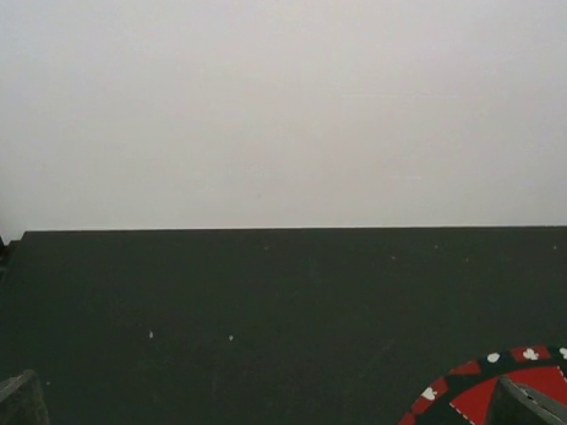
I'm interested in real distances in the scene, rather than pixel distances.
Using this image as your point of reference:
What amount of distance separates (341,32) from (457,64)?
13.8cm

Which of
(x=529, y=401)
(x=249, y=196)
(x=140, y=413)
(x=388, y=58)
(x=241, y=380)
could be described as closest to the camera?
(x=529, y=401)

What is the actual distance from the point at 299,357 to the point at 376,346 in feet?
0.276

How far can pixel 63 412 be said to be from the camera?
1.381 ft

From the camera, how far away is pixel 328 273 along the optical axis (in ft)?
1.941

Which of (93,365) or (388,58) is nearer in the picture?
(93,365)

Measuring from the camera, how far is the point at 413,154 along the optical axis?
0.612 meters

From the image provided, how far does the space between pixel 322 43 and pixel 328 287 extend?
0.273 meters

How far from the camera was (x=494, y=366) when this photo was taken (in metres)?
0.492

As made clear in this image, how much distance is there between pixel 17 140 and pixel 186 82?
0.215m

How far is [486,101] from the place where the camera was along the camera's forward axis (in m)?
0.576

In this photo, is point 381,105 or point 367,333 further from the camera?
point 381,105

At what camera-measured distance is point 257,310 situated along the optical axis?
0.536 metres

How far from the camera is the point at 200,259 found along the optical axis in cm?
60.0

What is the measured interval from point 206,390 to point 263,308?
0.396 feet

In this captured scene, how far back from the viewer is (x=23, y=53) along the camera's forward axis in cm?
50.0

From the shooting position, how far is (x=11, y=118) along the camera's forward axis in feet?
1.767

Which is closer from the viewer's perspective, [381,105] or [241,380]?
[241,380]

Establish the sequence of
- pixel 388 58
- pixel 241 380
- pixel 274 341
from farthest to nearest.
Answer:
pixel 388 58, pixel 274 341, pixel 241 380

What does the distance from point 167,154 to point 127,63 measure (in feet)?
0.378

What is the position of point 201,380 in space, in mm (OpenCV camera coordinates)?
(-80, 164, 458)

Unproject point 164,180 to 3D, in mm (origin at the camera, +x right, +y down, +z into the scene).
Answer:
(-150, -40, 603)

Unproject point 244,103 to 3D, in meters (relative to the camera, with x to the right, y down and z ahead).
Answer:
(-0.045, -0.123, 0.553)
